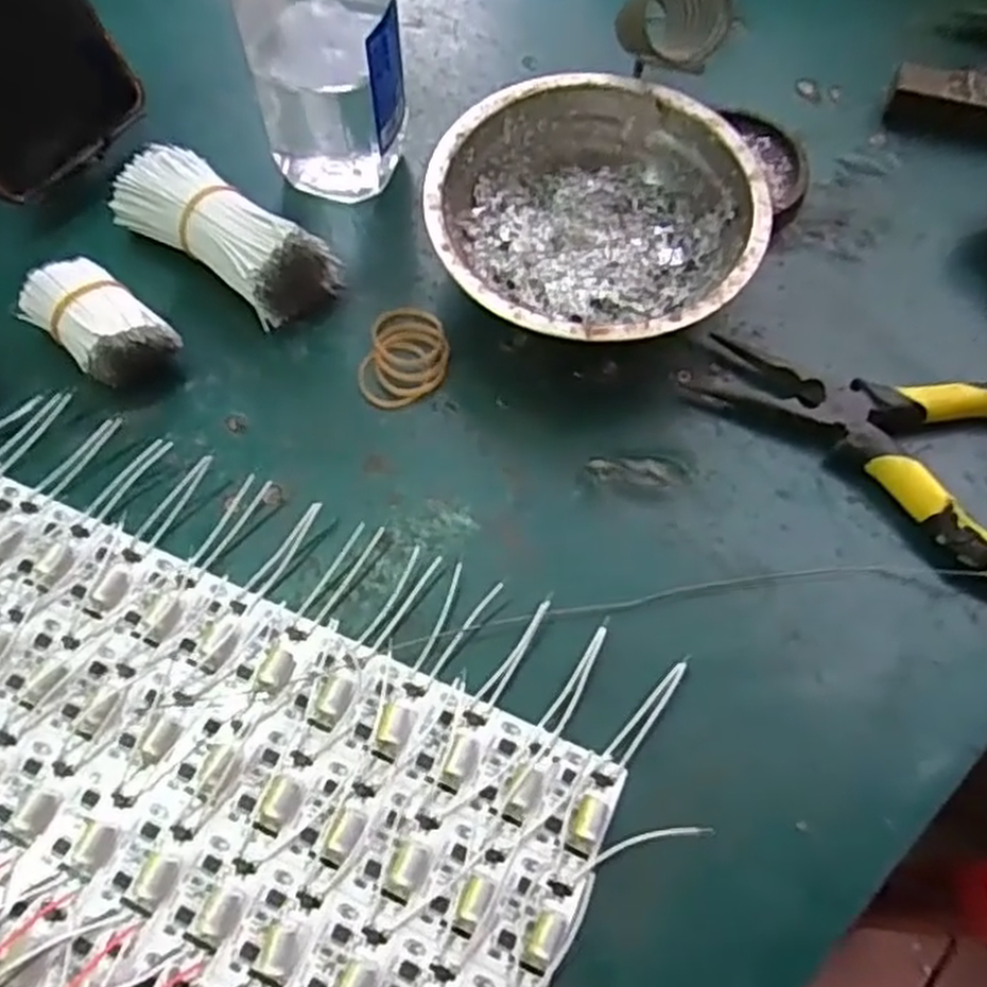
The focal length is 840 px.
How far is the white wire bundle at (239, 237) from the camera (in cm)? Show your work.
Edge pixels: (126, 163), (325, 304)
Actual size ≈ 9.7 cm
Size in pixels = √((325 − 126)² + (304 − 163)²) = 244 px
Depth = focal length × actual size / size in pixels = 840 × 9.7 / 244 = 33.4 cm
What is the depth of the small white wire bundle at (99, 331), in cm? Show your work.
Edge pixels: (33, 269), (158, 374)
Actual size ≈ 6.2 cm
Size in pixels = √((158 − 33)² + (374 − 269)²) = 163 px
Depth = focal length × actual size / size in pixels = 840 × 6.2 / 163 = 32.0 cm
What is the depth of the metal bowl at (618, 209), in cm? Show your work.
Edge pixels: (421, 206), (772, 206)
Actual size ≈ 13.9 cm
Size in pixels = 772 − 421 = 351 px
Depth = focal length × actual size / size in pixels = 840 × 13.9 / 351 = 33.3 cm
